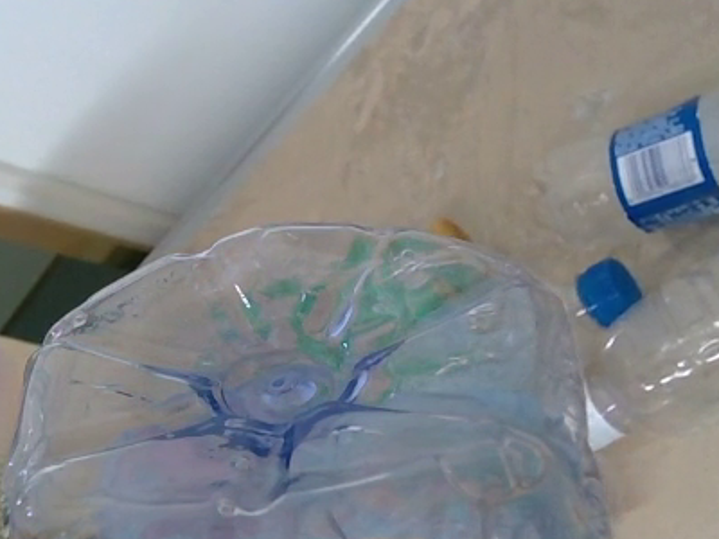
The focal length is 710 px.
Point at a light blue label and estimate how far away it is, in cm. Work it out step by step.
Location: (667, 185)
Edges: (647, 119), (685, 222)
Span in the image = sqrt((685 - 647)^2 + (222 - 119)^2) = 110 px
Real span ≈ 5.1 cm
Depth = focal length * real span / span in the image = 710 * 5.1 / 110 = 32.9 cm
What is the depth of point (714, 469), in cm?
32.9
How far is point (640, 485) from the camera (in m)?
0.353
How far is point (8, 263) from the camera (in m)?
3.024
